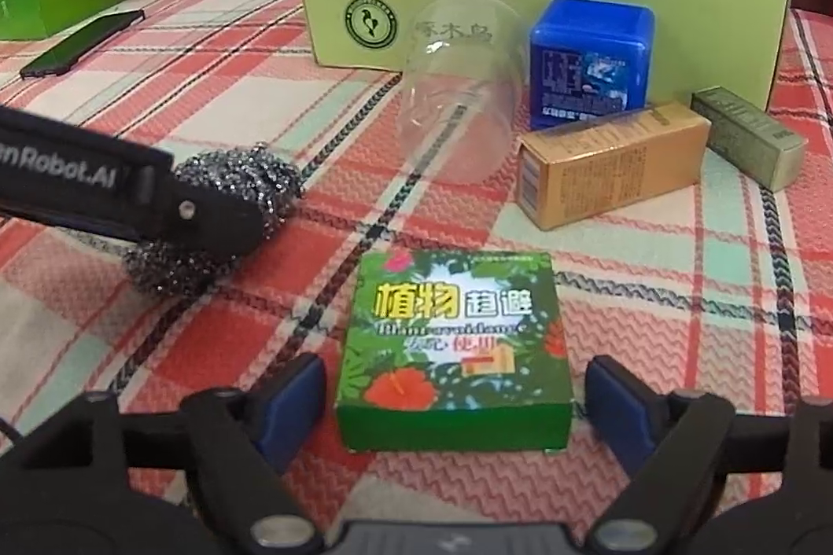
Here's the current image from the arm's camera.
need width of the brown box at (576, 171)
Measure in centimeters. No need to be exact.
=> 4 centimeters.
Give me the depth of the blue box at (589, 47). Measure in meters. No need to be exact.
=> 0.24 meters.
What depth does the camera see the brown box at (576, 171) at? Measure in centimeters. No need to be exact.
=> 21 centimeters.
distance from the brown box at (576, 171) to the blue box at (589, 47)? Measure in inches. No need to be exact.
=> 3 inches.
